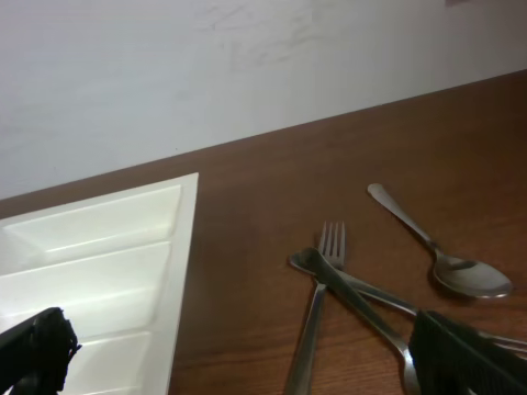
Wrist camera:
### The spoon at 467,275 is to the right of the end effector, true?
yes

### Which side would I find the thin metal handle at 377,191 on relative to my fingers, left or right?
right

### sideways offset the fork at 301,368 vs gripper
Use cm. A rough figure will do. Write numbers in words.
four centimetres to the right

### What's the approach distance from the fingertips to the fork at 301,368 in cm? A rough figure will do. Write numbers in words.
eleven centimetres

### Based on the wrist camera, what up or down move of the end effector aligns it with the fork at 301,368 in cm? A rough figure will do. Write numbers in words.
fifteen centimetres down

